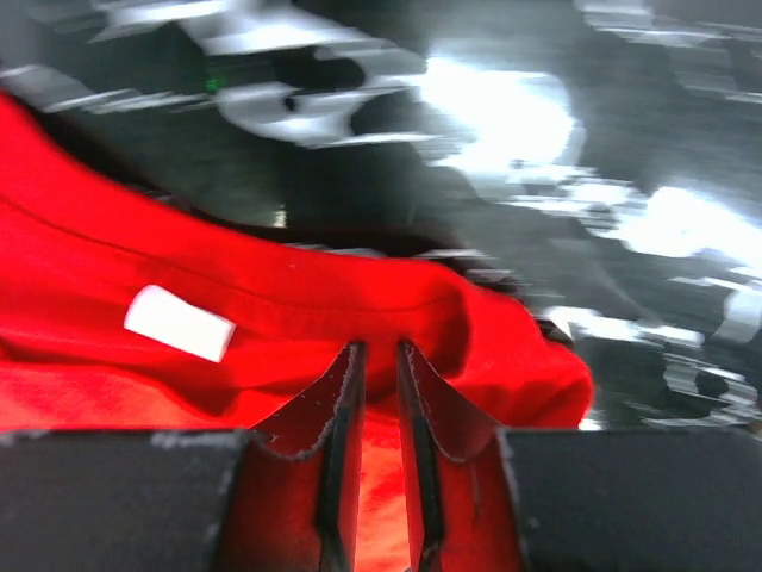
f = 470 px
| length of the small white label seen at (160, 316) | 2.7 cm |
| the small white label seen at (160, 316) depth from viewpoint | 12.8 cm |
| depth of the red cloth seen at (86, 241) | 11.6 cm |
